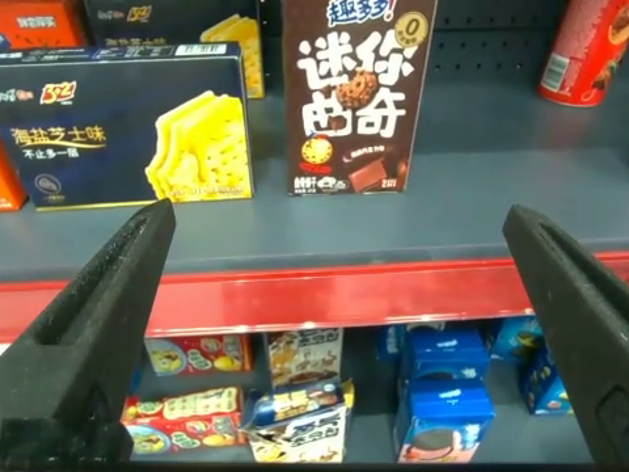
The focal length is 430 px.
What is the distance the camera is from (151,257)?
0.11m

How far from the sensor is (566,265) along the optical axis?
9.9cm

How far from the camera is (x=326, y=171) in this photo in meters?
0.31

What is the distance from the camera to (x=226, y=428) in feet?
1.80

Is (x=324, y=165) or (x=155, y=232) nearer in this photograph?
(x=155, y=232)

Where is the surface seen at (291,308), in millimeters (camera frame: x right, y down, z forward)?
(-15, 46, 278)

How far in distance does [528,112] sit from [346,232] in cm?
28.0

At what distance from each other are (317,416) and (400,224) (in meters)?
0.26

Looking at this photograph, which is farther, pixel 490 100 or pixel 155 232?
pixel 490 100

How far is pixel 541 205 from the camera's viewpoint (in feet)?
1.07

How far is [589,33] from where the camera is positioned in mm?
417

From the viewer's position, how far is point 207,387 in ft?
1.99

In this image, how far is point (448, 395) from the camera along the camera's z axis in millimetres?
508

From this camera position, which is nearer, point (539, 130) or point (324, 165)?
point (324, 165)

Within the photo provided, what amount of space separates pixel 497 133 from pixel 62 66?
0.36 metres

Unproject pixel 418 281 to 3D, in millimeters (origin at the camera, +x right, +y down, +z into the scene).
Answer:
(68, 29, 282)

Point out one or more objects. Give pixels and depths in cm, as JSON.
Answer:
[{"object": "navy cracker box", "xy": [110, 125], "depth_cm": 27.2}, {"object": "brown cookie box", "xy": [354, 91], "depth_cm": 27.9}]

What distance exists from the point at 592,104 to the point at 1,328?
22.11 inches
